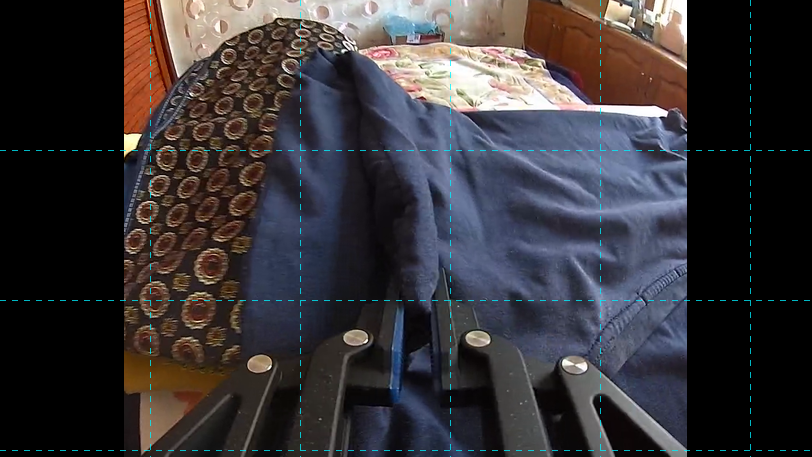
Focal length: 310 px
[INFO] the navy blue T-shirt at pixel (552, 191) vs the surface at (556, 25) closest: the navy blue T-shirt at pixel (552, 191)
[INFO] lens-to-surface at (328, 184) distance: 13.0 cm
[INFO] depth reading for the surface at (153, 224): 12.6 cm
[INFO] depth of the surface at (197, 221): 12.7 cm
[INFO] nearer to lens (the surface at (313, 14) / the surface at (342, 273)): the surface at (342, 273)
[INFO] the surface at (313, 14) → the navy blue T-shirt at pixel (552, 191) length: 187.0 cm
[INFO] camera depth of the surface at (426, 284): 10.3 cm
